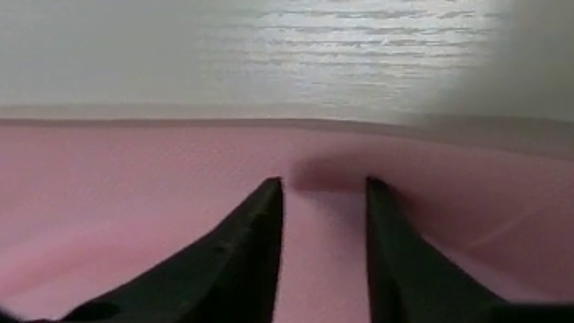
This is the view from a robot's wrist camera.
how far is the pink cloth located at (28,220) off the gripper centerline, left or right? Round it.

Left 10 cm

1 cm forward along the gripper axis — would that still leave it short of the pink cloth located at (28,220)?

Yes

